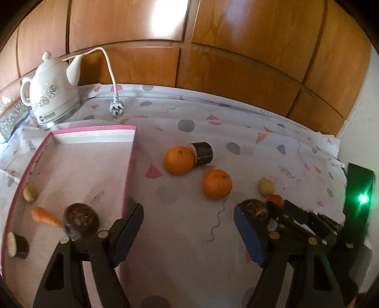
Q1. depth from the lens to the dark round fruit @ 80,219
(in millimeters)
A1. I'd say 109 mm.

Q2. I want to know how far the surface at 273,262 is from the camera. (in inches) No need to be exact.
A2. Maybe 2 in.

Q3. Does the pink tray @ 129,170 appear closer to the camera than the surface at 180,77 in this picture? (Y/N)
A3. Y

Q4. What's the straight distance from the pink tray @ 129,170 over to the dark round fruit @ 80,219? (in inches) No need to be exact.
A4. approx 3 in

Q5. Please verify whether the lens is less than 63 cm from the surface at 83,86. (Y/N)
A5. Y

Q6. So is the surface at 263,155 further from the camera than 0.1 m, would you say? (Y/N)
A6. Y

